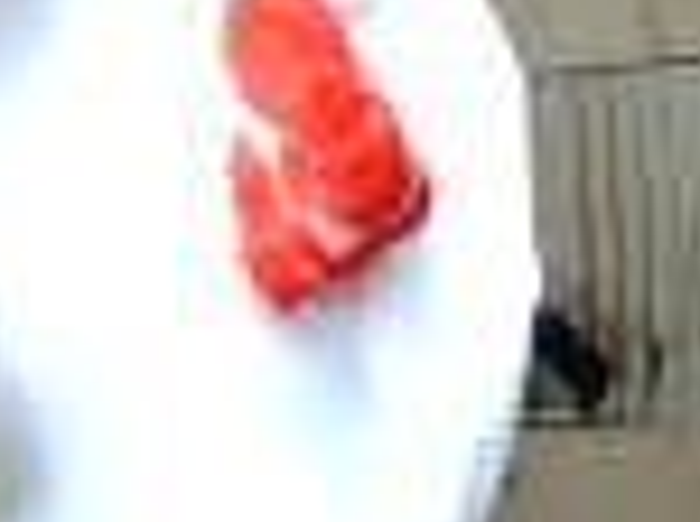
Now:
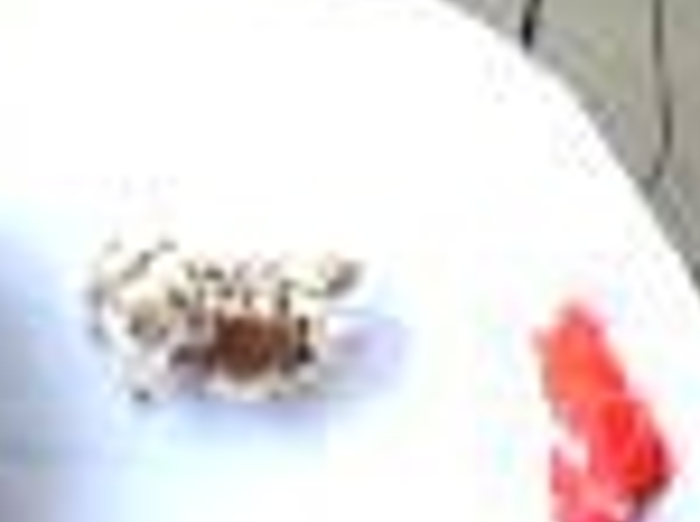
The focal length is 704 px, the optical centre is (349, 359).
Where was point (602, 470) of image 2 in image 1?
[307, 173]
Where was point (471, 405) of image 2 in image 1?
[123, 65]
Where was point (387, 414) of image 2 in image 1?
[11, 76]
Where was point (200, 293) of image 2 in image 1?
out of view
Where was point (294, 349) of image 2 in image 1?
out of view
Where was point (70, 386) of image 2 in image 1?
out of view
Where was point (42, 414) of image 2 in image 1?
out of view
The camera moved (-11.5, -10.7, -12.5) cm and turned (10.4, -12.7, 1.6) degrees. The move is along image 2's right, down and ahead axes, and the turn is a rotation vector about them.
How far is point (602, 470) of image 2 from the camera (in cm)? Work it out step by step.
In image 1: (307, 173)
Lens distortion: too large to triangulate
Estimated depth ~ 43.8 cm
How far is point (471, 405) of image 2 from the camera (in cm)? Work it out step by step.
In image 1: (123, 65)
Lens distortion: too large to triangulate
Estimated depth ~ 47.3 cm
